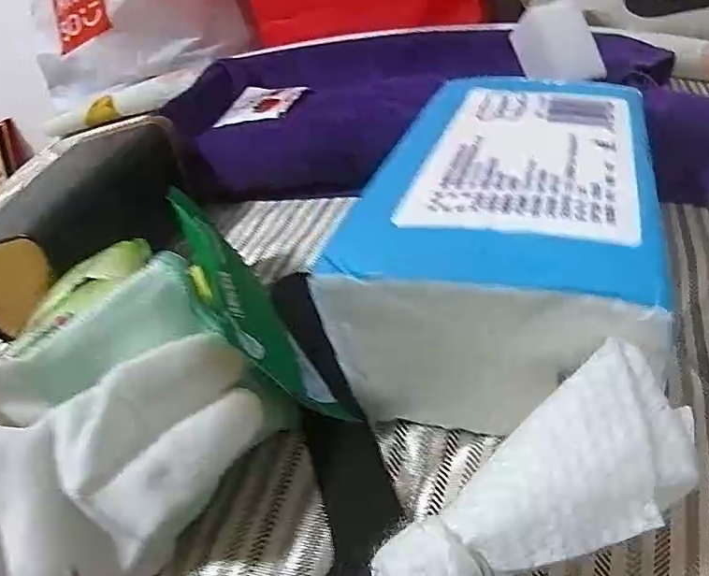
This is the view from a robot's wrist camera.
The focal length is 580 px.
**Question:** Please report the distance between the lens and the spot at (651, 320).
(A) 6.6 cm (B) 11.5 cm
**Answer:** (B) 11.5 cm

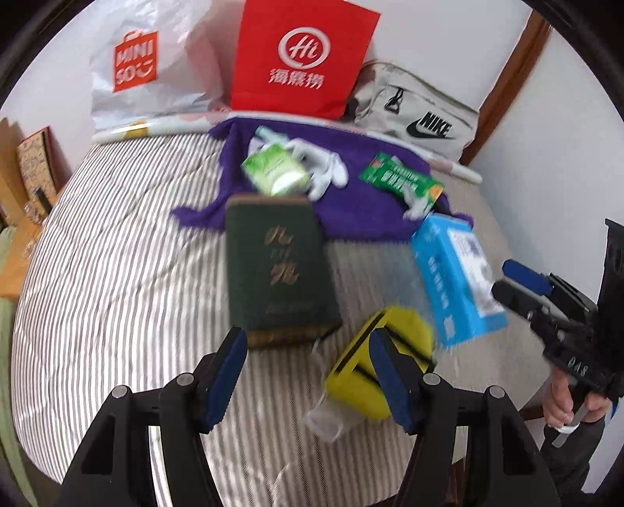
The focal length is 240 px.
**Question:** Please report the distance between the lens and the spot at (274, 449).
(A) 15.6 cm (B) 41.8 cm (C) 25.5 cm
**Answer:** (A) 15.6 cm

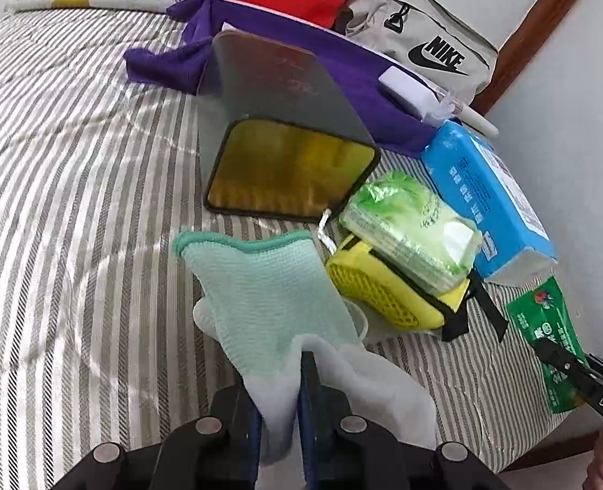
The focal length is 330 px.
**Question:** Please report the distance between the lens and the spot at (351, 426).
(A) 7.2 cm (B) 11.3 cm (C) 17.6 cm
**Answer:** (A) 7.2 cm

